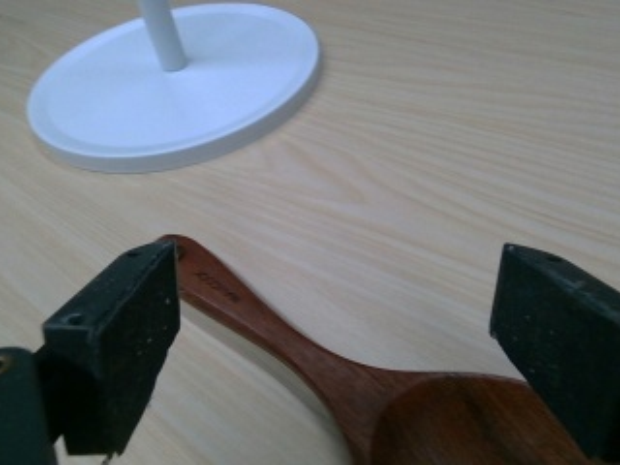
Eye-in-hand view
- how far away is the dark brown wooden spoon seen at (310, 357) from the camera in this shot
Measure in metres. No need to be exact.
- It's about 0.15 metres away.
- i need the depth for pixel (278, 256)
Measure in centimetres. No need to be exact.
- I'd estimate 20 centimetres.
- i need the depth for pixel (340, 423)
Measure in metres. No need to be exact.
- Depth: 0.13 metres.
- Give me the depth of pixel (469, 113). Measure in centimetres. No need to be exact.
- It's 25 centimetres away.
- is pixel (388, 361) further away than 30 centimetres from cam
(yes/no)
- no
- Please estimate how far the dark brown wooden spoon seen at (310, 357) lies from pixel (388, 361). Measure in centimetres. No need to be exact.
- 3 centimetres
